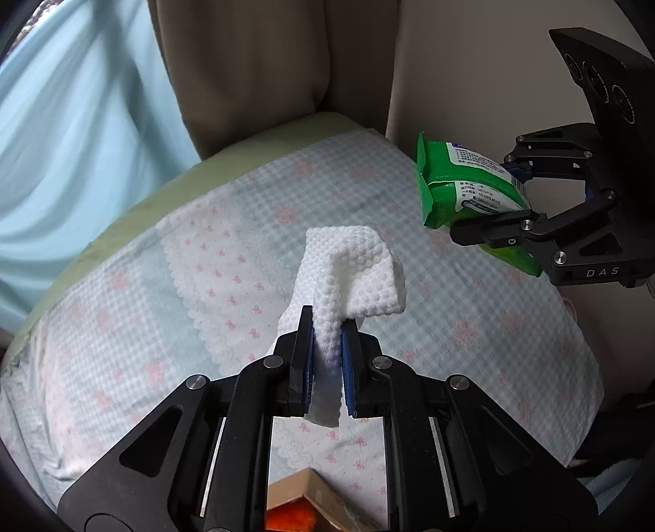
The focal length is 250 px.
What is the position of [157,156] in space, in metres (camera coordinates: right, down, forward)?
(-0.529, -0.293, 0.613)

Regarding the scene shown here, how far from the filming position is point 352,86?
1.918ft

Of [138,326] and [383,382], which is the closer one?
[383,382]

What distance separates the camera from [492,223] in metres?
0.119

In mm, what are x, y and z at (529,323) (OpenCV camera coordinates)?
(354, 127, 324)

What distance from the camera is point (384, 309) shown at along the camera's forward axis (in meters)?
0.111

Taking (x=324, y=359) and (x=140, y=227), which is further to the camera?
(x=140, y=227)

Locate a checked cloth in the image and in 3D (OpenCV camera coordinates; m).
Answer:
(229,262), at (-0.162, 0.019, 0.396)

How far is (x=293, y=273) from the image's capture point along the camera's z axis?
15.30 inches

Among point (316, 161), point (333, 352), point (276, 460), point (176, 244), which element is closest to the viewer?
point (333, 352)

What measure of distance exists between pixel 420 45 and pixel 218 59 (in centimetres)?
48.1

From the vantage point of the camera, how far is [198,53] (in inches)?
13.08

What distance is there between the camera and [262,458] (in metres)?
0.044

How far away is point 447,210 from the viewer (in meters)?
0.121

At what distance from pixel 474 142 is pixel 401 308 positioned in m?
0.600

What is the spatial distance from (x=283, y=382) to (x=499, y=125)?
2.070 ft

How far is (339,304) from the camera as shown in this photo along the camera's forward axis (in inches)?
4.24

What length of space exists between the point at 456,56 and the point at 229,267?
66.3 centimetres
